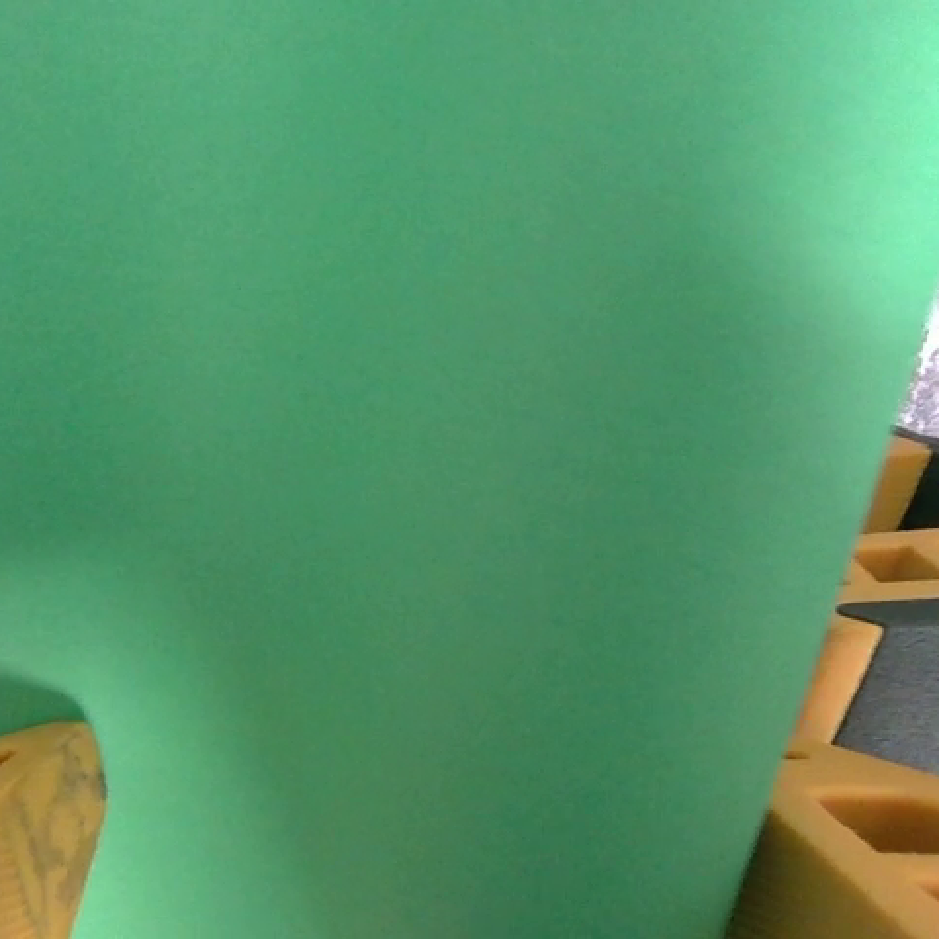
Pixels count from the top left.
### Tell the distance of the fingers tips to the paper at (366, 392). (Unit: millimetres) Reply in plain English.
That's about 46 mm.

